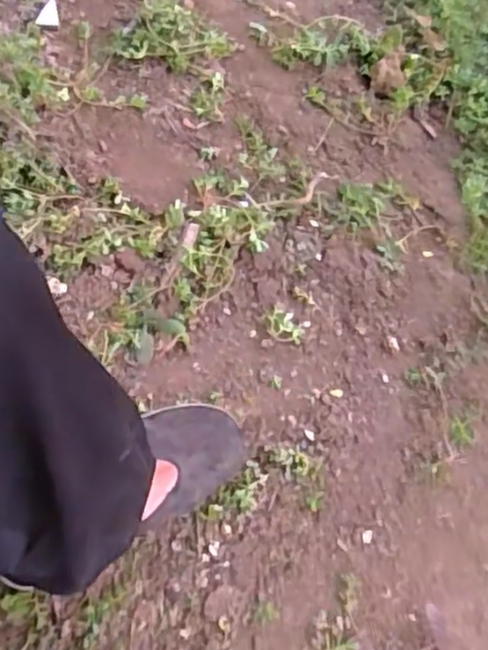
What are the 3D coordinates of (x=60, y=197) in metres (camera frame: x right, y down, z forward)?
(-0.213, -0.150, 0.751)

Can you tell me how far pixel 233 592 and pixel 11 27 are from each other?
72.4 centimetres

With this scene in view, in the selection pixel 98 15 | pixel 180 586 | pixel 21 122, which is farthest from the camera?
pixel 98 15

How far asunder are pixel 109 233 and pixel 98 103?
0.190 m

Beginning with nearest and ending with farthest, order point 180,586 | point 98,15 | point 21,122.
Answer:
point 180,586
point 21,122
point 98,15

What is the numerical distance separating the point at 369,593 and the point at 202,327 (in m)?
0.310

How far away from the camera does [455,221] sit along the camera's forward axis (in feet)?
2.801

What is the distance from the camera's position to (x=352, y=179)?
84.6 cm

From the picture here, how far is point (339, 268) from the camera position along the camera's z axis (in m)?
0.792

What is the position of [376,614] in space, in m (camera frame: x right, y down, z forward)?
(0.125, 0.270, 0.684)

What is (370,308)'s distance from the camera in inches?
30.89

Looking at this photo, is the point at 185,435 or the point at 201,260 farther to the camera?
the point at 201,260

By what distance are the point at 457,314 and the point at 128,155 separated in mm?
440

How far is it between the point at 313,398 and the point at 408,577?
7.57 inches

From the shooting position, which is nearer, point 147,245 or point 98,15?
point 147,245

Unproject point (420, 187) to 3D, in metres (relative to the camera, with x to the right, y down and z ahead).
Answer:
(0.229, -0.183, 0.861)

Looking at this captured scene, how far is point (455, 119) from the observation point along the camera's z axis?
2.908 feet

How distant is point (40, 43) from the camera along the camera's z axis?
823mm

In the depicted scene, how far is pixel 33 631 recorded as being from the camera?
0.631m

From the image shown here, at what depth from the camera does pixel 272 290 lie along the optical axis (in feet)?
2.544

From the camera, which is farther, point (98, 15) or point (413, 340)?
point (98, 15)

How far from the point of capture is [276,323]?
2.443 ft

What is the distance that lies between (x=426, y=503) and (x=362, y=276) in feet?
0.835
